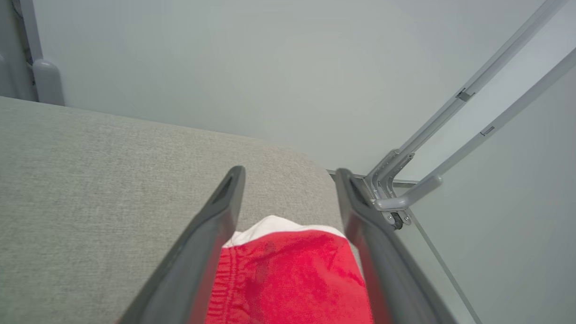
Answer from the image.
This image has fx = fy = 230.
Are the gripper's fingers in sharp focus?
No, the fingers look blurry, while the surface behind them is clearer.

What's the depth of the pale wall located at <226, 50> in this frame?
47.2 cm

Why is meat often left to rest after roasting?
Resting helps the meat keep more of its juices when it is cut.

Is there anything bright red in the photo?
Yes, there is.

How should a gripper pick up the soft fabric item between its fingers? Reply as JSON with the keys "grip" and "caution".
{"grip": "pinch a fold of the fabric and lift slowly", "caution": "avoid pressing hard into the surface underneath"}

